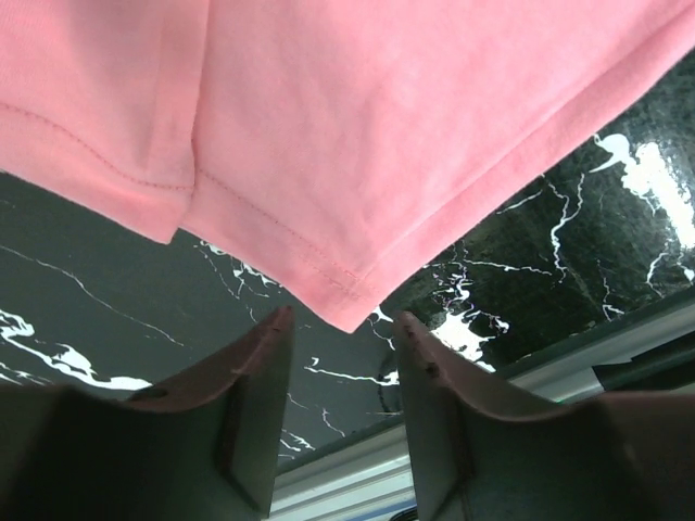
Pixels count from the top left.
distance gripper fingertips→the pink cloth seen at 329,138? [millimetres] Approximately 61 millimetres.
